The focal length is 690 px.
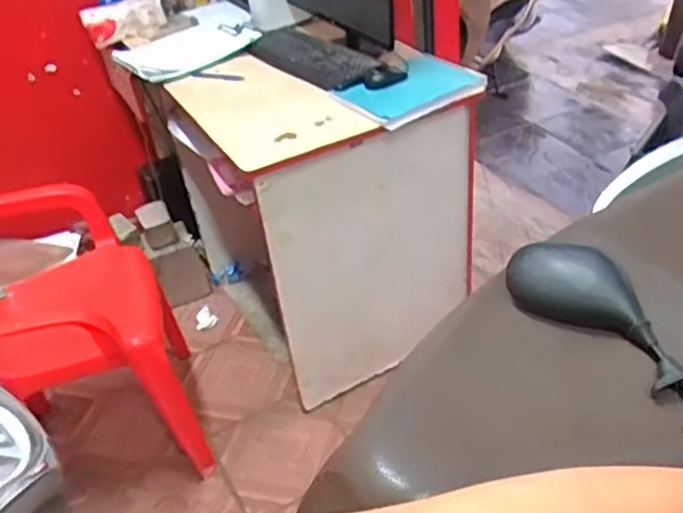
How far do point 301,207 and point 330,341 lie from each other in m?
0.41

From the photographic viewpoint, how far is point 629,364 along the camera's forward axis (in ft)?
2.25

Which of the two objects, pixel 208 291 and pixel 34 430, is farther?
pixel 208 291

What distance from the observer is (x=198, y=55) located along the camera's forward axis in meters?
1.86

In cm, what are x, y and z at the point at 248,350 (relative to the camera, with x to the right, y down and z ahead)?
(-26.7, 27.1, 201.5)

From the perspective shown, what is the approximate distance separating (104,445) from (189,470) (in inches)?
10.75

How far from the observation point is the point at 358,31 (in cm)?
169.5

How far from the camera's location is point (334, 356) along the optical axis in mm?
1764

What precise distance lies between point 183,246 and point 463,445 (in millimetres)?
1602

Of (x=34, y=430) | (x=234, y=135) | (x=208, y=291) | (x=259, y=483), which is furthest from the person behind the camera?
(x=208, y=291)

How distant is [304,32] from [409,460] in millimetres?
1501

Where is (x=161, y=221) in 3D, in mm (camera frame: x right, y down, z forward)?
(-539, -106, 2111)

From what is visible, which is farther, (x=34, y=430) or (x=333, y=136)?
(x=333, y=136)

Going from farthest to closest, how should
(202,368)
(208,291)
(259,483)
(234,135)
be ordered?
(208,291)
(202,368)
(259,483)
(234,135)

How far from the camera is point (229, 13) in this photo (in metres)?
2.12

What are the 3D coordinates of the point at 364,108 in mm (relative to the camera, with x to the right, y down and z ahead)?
(49, -314, 1464)

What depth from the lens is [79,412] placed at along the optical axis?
198.5 centimetres

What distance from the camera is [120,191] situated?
239.8 centimetres

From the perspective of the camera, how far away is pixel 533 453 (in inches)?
26.56

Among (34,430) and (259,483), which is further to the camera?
(259,483)

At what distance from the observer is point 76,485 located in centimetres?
177.3

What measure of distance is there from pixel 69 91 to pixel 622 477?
2.29 m

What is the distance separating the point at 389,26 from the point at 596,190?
4.728ft
